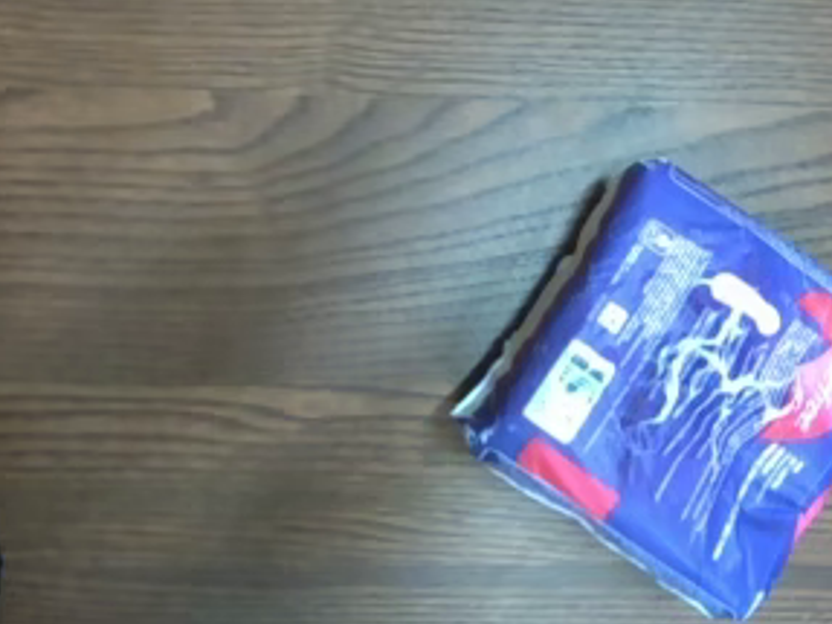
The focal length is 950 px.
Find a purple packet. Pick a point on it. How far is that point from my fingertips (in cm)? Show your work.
Where the fingertips would meet: pixel (466, 531), depth: about 9.5 cm
Purple packet: pixel (674, 407), depth: about 33.6 cm
Ahead = object depth - fingertip depth = 33.6 - 9.5 = 24.1 cm
Right of the fingertips: about 7.2 cm
Down from the fingertips: about 4.1 cm
Straight-line distance = sqrt(ahead^2 + right^2 + down^2) = sqrt(24.1^2 + 7.2^2 + 4.1^2) = 25.5 cm
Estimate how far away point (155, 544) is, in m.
0.380
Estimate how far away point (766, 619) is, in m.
0.392
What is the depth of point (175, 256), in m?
0.392
